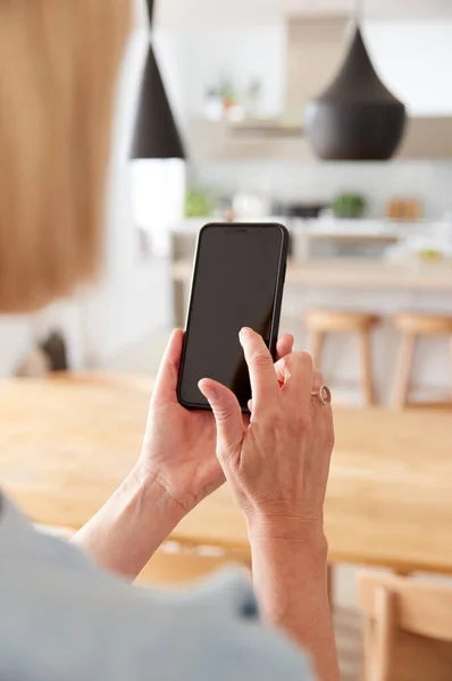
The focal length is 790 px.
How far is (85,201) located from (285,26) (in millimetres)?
4693

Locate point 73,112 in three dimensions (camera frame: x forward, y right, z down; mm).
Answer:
(462, -90, -134)

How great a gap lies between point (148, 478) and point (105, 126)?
59 centimetres

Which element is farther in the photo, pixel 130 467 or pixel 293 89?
pixel 293 89

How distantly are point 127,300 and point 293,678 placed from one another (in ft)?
19.8

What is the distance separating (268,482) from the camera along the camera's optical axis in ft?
2.64

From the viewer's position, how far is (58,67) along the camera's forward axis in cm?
45

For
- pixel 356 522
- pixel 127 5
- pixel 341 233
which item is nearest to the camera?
pixel 127 5

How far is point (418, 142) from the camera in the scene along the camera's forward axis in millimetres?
5789

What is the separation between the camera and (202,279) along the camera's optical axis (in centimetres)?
117

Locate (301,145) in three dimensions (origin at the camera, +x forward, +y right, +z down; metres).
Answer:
(5.59, 0.54, -1.39)

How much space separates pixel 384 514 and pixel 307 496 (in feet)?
2.20

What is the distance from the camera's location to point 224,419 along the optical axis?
82 centimetres

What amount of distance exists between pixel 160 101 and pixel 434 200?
16.3 ft

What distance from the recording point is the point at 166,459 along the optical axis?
102cm

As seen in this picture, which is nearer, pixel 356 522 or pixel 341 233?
pixel 356 522

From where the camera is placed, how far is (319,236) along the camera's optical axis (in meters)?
6.43

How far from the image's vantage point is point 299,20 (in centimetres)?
470

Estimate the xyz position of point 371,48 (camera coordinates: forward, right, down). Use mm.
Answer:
(6586, 1223, -2451)

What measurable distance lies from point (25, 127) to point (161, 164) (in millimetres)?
6766

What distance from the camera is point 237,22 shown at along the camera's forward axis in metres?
4.60

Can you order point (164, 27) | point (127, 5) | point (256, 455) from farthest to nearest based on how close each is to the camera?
point (164, 27)
point (256, 455)
point (127, 5)

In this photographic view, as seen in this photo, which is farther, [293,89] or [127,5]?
[293,89]
